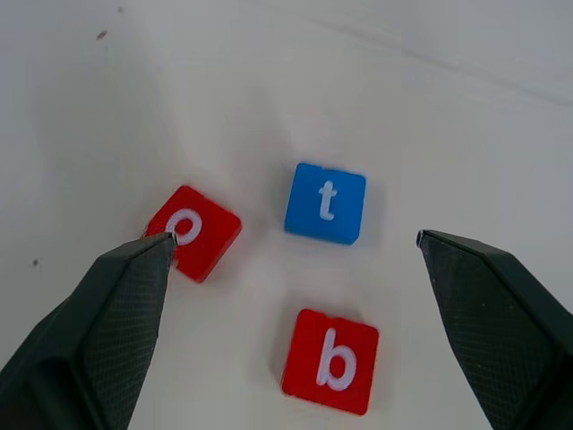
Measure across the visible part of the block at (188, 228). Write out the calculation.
Real size ≈ 3.3 cm
Edges: (161, 208), (223, 254)
Size in pixels = sqrt((223 - 161)^2 + (254 - 208)^2) = 77 px
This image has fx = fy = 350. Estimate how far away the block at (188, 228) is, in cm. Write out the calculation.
Distance = focal length * real size / size in pixels = 350 * 3.3 / 77 = 15.0 cm
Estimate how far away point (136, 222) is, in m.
0.157
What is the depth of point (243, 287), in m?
0.152
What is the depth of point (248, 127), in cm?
18.5
